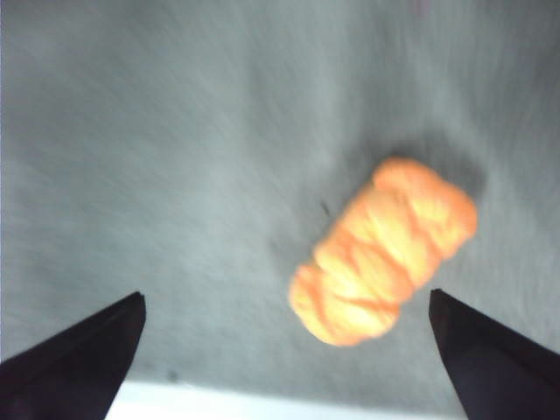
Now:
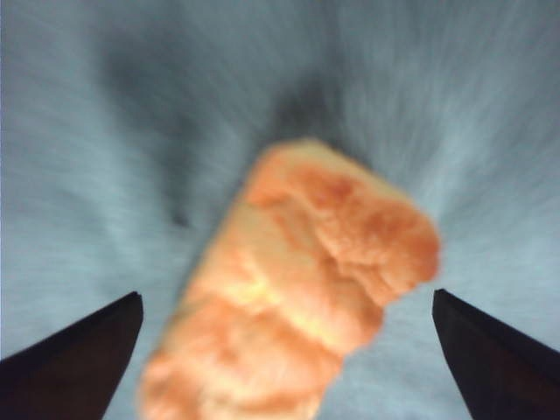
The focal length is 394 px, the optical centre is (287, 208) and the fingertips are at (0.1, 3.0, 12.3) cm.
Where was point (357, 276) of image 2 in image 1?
[429, 228]
